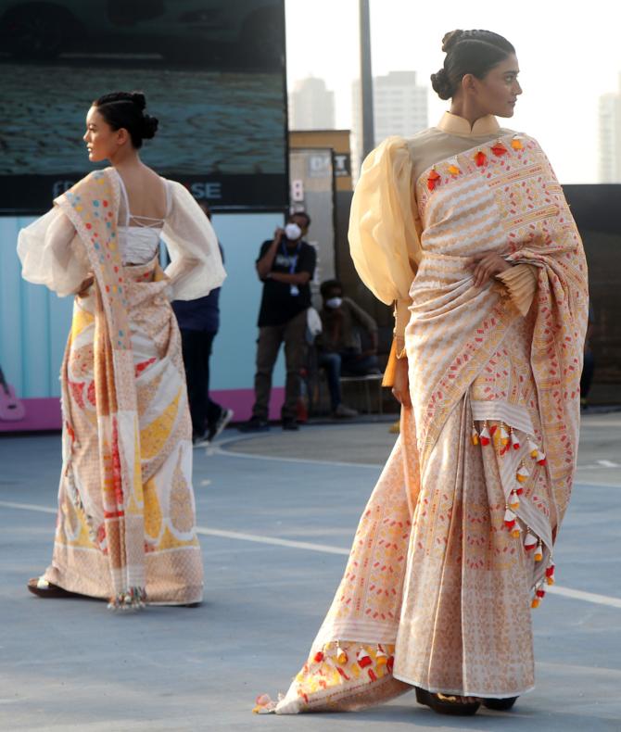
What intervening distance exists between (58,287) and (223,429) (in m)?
9.77

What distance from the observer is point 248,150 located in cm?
1752

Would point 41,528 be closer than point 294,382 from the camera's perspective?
Yes

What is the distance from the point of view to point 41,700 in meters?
4.89

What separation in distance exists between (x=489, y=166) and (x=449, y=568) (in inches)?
43.0

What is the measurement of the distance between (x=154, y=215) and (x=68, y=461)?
1048mm

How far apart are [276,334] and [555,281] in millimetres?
11281

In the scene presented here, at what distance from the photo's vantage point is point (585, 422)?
54.5ft

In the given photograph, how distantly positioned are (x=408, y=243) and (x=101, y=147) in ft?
7.60

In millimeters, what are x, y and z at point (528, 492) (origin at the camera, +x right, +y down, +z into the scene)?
(583, 338, 4660)

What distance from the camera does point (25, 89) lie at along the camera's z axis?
16.7 meters

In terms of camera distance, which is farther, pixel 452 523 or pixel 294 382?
pixel 294 382

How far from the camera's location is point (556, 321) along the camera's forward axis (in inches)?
187

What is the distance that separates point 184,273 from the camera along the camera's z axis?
727 cm

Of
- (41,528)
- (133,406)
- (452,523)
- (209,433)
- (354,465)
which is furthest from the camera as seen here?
(209,433)

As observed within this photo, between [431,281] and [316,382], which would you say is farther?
[316,382]

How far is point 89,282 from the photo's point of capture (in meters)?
6.81

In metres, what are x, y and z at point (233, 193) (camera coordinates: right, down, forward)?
(-0.78, -1.73, 17.50)

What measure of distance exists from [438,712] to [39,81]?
13.0 meters

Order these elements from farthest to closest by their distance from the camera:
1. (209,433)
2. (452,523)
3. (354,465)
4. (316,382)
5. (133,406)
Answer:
1. (316,382)
2. (209,433)
3. (354,465)
4. (133,406)
5. (452,523)

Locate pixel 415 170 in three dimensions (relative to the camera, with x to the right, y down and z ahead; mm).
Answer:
(289, -539, 4797)

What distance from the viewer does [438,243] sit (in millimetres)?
4750

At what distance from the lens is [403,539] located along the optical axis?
4.79 m
